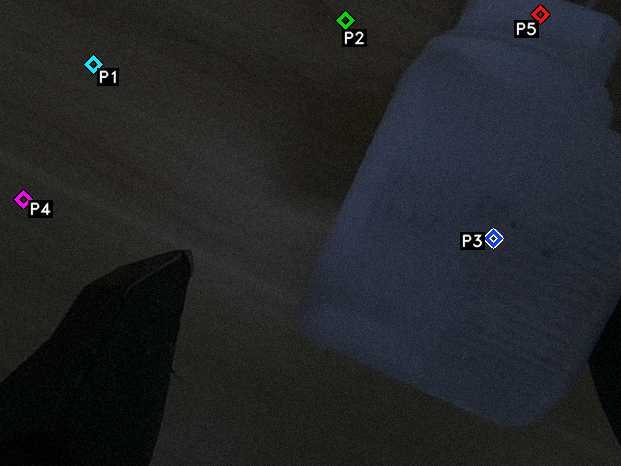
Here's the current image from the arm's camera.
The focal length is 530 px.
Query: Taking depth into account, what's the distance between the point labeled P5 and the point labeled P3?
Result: 1.8 in
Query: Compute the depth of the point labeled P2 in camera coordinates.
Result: 4.7 in
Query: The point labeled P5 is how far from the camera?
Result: 3.7 in
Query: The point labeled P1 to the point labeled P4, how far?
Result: 1.9 in
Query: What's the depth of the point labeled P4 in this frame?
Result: 6.1 in
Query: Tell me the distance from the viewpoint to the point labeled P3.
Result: 3.2 in
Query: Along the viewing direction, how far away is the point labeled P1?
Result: 5.3 in
